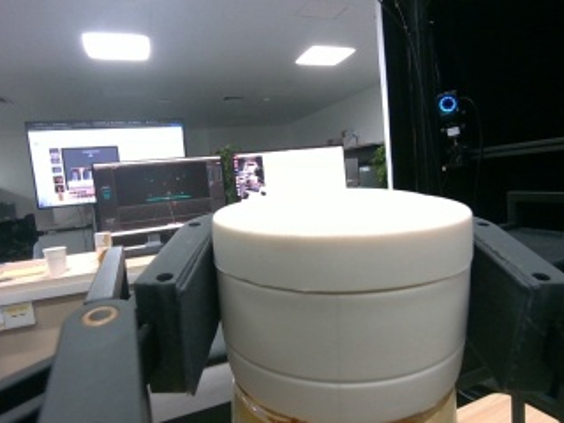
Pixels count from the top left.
- distance from camera to the surface at [143, 210]? Spell it out.
- one hundred seventy centimetres
- quick q: the surface at [20, 191] under 1000 centimetres from the cam? (yes/no)
- yes
- Depth of the surface at [432, 25] from the viewer? Spell it out.
- one hundred twenty-three centimetres
- Give me the depth of the surface at [531, 136]. Spell it out.
- one hundred two centimetres
